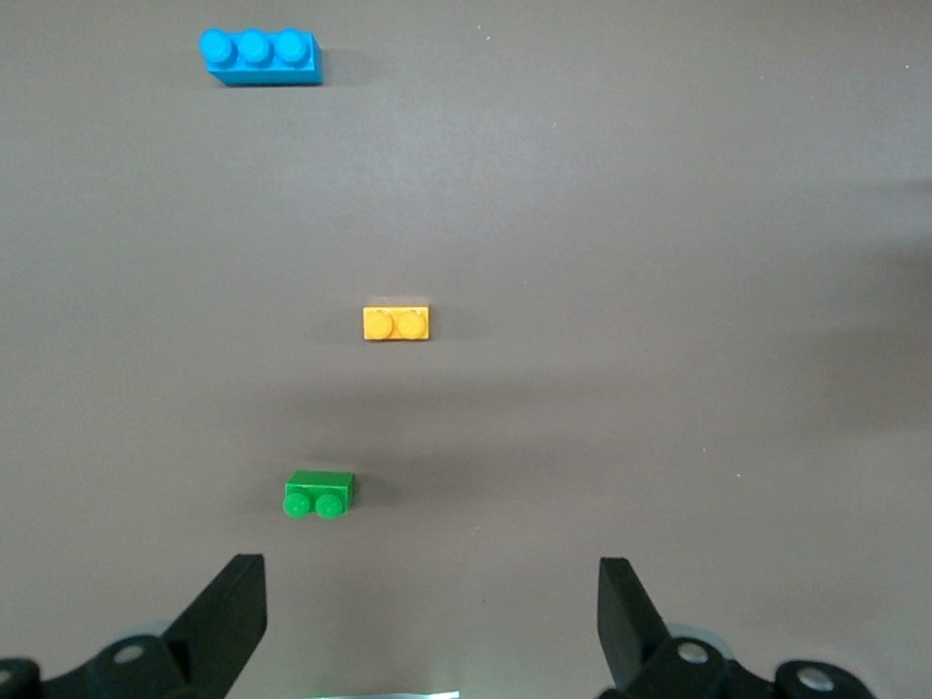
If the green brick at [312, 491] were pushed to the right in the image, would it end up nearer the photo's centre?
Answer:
yes
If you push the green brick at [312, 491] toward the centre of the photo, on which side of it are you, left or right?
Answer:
left
